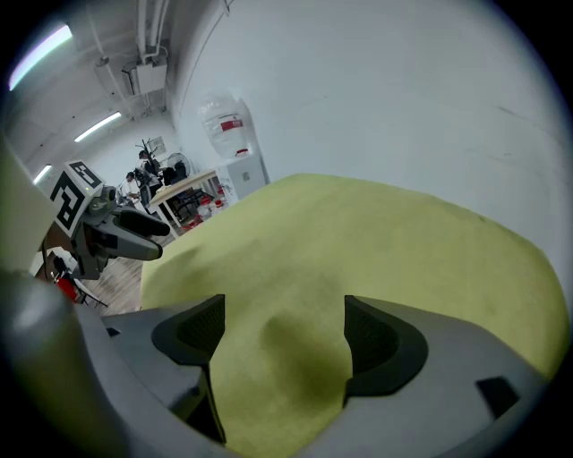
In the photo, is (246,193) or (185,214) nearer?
(246,193)

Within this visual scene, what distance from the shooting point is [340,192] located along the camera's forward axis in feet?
1.049

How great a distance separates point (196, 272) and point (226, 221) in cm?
14.8

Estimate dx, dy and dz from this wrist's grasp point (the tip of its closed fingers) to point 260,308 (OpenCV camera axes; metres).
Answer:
(-0.022, 0.038, 0.035)

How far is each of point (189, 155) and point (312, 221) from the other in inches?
155.60

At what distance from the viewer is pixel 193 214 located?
100.17 inches

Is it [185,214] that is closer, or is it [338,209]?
[338,209]

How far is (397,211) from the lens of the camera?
8.87 inches

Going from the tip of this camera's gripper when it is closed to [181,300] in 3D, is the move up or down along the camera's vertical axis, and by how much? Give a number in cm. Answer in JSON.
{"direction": "down", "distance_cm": 5.5}

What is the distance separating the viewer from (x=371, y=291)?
131mm

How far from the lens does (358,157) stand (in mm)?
493

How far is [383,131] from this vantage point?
0.367 metres

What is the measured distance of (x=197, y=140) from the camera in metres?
1.825

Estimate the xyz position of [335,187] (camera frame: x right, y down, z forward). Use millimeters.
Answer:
(133, -114, 350)

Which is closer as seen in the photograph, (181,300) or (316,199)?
(181,300)

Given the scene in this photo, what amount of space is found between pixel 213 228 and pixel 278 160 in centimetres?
72.5

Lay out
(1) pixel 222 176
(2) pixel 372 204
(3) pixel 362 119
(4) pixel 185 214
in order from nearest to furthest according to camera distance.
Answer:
(2) pixel 372 204 < (3) pixel 362 119 < (1) pixel 222 176 < (4) pixel 185 214

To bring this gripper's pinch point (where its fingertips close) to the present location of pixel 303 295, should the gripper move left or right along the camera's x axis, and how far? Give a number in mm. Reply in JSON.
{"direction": "right", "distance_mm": 27}

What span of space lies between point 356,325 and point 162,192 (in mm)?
2133

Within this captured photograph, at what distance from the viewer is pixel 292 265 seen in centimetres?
18.2

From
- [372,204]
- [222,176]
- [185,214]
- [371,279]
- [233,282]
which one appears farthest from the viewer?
[185,214]

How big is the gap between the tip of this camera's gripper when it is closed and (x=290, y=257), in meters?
0.089

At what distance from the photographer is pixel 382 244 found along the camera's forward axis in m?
0.176

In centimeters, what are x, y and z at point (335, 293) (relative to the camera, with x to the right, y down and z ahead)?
(5.5, 7.3, 13.9)

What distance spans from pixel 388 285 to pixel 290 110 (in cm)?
82.9

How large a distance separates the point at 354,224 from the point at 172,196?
180.4 cm

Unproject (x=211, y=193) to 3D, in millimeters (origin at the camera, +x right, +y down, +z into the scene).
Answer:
(-1782, -847, 2944)
